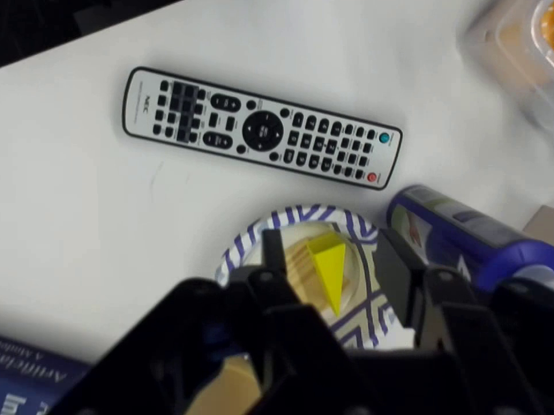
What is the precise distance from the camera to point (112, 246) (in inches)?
13.51

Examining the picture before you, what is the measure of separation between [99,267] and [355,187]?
0.23 meters

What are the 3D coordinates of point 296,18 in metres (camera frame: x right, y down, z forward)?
(0.014, -0.143, 0.320)

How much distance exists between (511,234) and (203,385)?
0.685 ft

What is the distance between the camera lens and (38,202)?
1.067 ft

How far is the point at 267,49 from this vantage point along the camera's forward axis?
0.32 m

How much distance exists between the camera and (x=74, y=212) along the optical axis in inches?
13.04

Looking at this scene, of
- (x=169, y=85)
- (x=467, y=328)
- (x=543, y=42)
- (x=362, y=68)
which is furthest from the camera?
(x=362, y=68)

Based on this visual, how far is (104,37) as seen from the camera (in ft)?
0.99

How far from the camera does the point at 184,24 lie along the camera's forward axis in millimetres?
309

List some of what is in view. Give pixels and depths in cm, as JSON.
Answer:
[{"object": "patterned bowl", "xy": [240, 251], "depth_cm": 33.5}, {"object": "yellow block", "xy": [330, 268], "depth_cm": 34.5}]

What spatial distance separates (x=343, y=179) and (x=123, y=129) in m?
0.17

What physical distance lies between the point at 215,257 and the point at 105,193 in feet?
0.34

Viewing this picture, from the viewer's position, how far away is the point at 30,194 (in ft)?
1.06

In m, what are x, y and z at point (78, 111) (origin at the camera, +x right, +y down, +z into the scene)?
(-0.151, -0.073, 0.313)

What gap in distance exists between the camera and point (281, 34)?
32.2 cm

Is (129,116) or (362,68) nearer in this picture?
(129,116)

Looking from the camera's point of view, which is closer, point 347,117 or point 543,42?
point 543,42
